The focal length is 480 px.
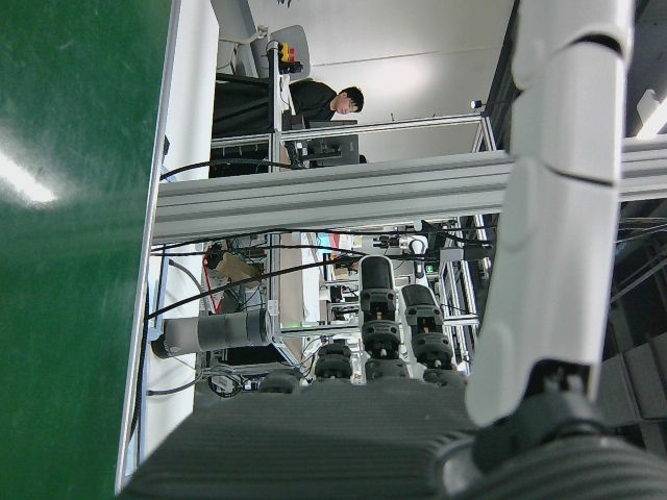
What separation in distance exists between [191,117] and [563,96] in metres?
1.27

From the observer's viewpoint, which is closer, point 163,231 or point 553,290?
point 553,290

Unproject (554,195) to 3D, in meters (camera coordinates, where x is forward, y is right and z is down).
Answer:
(0.091, 0.042, -0.011)

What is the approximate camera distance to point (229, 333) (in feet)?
3.10

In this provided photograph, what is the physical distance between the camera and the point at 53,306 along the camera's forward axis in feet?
0.77

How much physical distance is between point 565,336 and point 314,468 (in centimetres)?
5.2

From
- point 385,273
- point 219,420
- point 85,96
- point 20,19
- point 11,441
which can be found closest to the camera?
point 219,420

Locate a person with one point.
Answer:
[322,104]

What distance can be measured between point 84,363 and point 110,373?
28 mm

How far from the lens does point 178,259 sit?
1014 millimetres

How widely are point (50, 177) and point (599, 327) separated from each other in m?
0.25

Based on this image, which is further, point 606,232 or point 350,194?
point 350,194

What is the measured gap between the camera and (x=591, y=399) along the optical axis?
8.6 centimetres

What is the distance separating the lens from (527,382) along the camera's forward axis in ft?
0.29

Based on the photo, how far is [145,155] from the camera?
1.170 feet

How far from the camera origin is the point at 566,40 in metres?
0.14

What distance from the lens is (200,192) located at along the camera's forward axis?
52.3cm

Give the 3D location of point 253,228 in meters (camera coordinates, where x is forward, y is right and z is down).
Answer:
(0.513, -0.086, -0.026)
